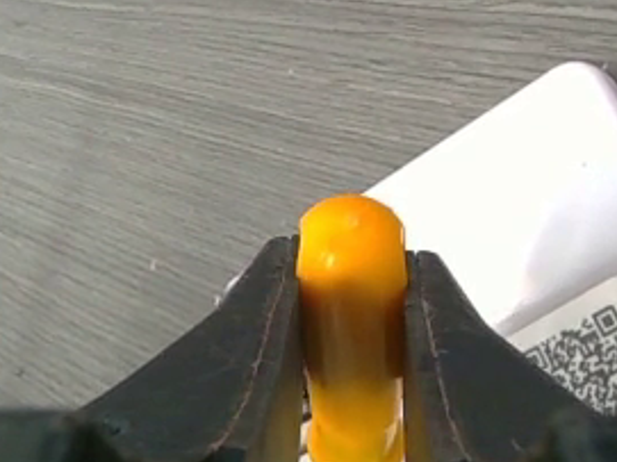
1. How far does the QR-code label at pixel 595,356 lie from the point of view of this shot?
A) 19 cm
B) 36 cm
A)
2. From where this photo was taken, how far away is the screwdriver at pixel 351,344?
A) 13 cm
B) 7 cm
A)
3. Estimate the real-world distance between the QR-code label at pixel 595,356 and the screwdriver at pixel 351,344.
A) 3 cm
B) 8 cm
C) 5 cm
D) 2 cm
B)
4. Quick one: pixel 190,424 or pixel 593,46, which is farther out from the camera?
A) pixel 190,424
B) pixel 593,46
B)
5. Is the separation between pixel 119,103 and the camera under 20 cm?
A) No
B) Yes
A)
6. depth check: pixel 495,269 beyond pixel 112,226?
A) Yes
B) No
B)
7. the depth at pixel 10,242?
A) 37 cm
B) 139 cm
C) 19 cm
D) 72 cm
A)
